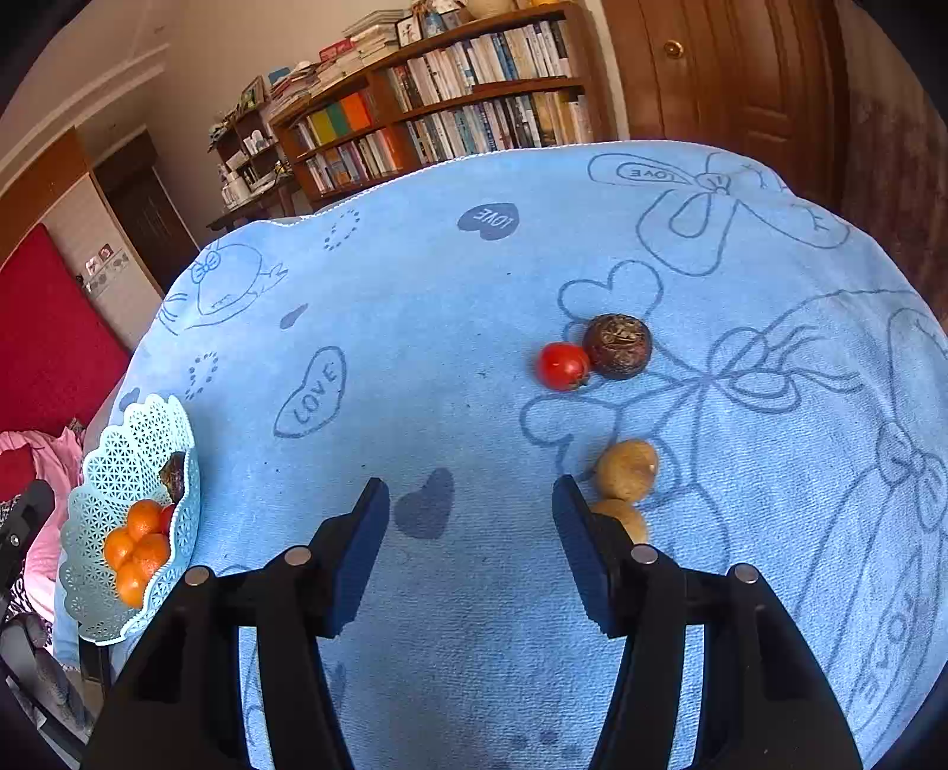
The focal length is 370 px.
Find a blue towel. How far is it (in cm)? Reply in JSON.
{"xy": [474, 284], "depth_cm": 27.0}
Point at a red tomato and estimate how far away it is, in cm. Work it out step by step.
Location: (561, 365)
Edge pixels: (535, 367), (590, 367)
Size in the image = 590 − 535 = 55 px
Actual size ≈ 2.9 cm
Depth = focal length × actual size / size in the image = 370 × 2.9 / 55 = 19.5 cm
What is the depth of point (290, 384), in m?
0.261
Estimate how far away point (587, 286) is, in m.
0.234
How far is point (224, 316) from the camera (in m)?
0.370
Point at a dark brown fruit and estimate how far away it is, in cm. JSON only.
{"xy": [617, 346], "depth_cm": 17.7}
